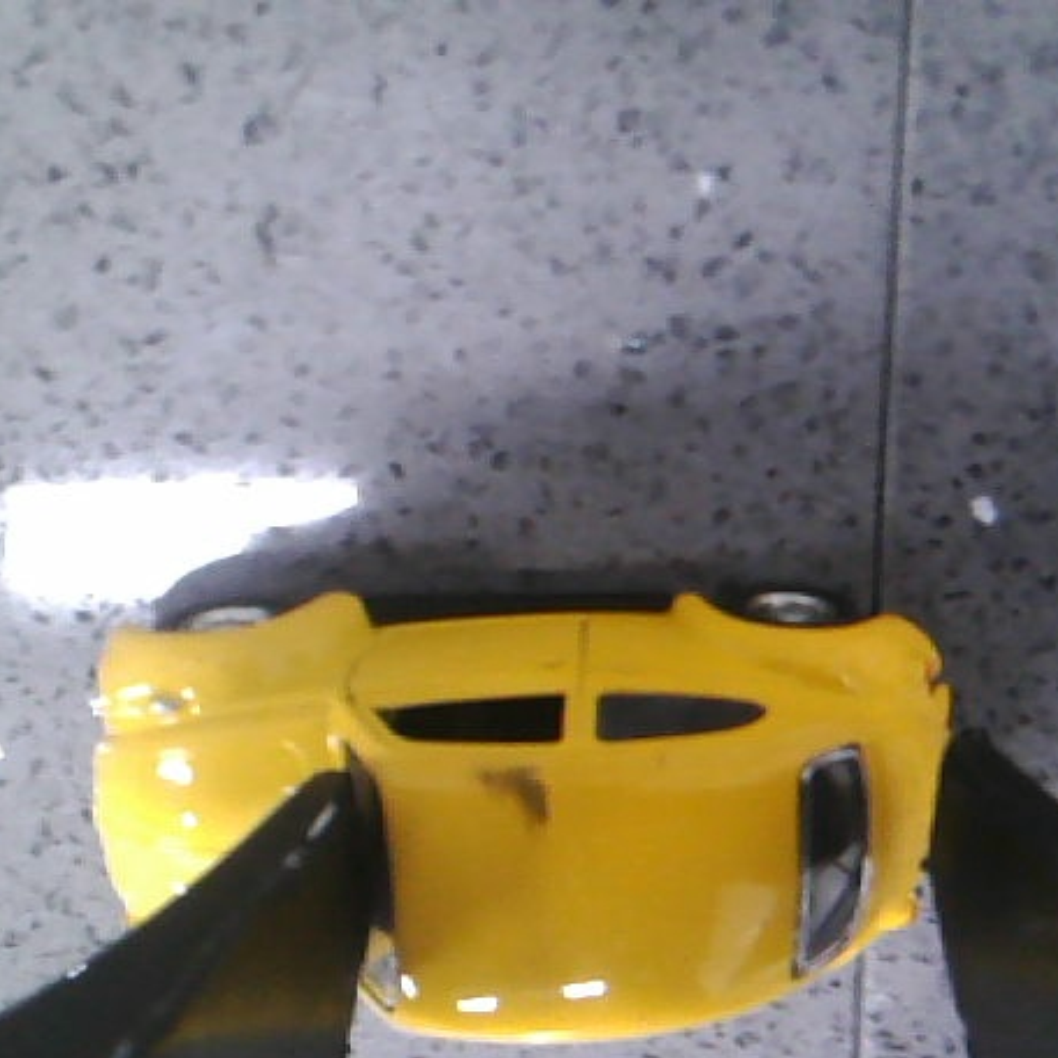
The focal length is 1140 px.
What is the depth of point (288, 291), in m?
0.140
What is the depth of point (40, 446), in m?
0.143
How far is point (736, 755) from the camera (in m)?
0.113
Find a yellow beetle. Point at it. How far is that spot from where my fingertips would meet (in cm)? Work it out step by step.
Where the fingertips would meet: pixel (670, 843), depth: about 11.7 cm
Yellow beetle: pixel (655, 813), depth: about 11.0 cm
Ahead = object depth - fingertip depth = 11.0 - 11.7 = -0.7 cm
Right of the fingertips: about -0.2 cm
Down from the fingertips: about -0.5 cm
Distance = sqrt(ahead^2 + right^2 + down^2) = sqrt((-0.7)^2 + (-0.2)^2 + (-0.5)^2) = 0.9 cm
